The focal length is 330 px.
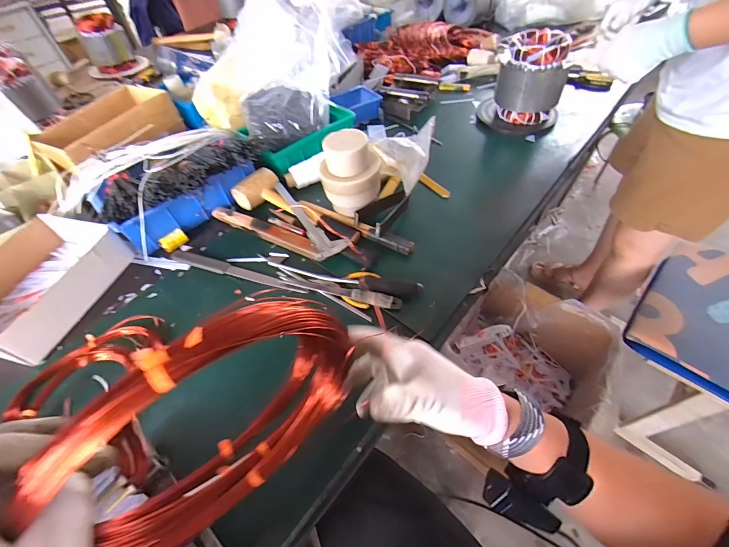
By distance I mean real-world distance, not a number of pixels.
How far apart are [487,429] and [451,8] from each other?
1669 millimetres

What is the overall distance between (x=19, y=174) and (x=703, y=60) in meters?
1.44

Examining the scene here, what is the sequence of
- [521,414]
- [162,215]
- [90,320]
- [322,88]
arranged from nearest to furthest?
[521,414]
[90,320]
[162,215]
[322,88]

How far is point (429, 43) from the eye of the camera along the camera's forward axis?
1113 millimetres

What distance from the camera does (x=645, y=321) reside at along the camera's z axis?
809mm

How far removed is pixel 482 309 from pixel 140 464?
96.8cm

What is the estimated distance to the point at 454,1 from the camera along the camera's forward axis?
4.386ft

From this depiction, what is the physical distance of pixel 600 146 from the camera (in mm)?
1629

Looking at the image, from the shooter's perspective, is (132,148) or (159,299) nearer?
(159,299)

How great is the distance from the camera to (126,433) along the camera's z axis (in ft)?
1.14

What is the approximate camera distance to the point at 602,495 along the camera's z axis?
303 mm

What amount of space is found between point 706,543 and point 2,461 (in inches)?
19.08

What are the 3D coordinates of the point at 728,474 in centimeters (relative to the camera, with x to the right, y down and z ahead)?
(111.0, 61.3, 99.7)

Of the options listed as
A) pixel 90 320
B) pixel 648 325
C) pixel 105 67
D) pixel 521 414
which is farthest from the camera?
pixel 105 67

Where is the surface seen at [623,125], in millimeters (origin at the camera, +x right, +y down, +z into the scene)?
(1220, -696, 1532)

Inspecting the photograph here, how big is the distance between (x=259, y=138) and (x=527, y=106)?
64.1 cm

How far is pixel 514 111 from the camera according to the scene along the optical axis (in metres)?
0.82

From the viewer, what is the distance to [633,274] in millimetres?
993

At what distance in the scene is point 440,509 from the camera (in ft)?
1.65

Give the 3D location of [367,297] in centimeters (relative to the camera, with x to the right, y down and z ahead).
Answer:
(0.5, 3.8, 52.6)

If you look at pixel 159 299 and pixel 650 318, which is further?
pixel 650 318

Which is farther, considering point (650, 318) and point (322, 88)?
point (650, 318)

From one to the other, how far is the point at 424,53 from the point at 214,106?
0.75 m
